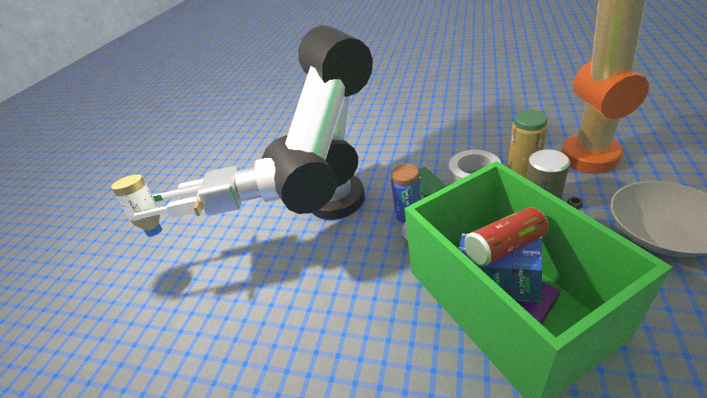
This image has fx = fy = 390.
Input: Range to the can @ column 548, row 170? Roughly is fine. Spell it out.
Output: Seven hundred fifty-six millimetres.
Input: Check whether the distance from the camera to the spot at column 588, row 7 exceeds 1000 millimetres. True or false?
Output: True.
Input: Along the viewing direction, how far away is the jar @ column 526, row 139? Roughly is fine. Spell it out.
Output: Eight hundred thirty-three millimetres.
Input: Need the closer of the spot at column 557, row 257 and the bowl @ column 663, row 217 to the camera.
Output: The spot at column 557, row 257.
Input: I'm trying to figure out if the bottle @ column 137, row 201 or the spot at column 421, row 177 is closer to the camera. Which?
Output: The bottle @ column 137, row 201.
